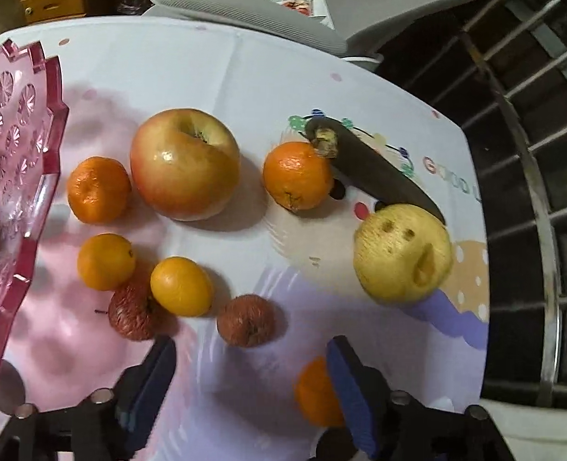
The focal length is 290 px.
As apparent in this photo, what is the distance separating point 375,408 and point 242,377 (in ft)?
0.34

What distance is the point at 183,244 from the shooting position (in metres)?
0.16

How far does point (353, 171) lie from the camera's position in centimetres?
19.0

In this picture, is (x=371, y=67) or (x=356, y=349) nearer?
(x=356, y=349)

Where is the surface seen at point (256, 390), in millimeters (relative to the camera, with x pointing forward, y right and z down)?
(152, -15, 95)

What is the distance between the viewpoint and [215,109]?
20.2 centimetres

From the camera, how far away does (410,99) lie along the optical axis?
299 millimetres

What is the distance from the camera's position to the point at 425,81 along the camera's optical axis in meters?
0.58

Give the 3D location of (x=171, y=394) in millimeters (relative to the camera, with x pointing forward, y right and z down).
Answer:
(135, -63, 93)

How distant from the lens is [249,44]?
239 mm

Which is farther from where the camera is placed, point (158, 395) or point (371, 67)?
point (371, 67)

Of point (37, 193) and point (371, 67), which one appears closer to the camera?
point (37, 193)

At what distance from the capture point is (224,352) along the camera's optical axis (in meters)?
0.15

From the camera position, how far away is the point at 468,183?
29.0 centimetres

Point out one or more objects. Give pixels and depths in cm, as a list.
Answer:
- pink plate (32, 94): 9.7 cm
- apple (185, 164): 12.2 cm

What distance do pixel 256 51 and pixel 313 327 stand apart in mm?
248

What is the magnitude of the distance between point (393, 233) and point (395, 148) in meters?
0.14

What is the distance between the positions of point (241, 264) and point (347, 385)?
0.338 ft
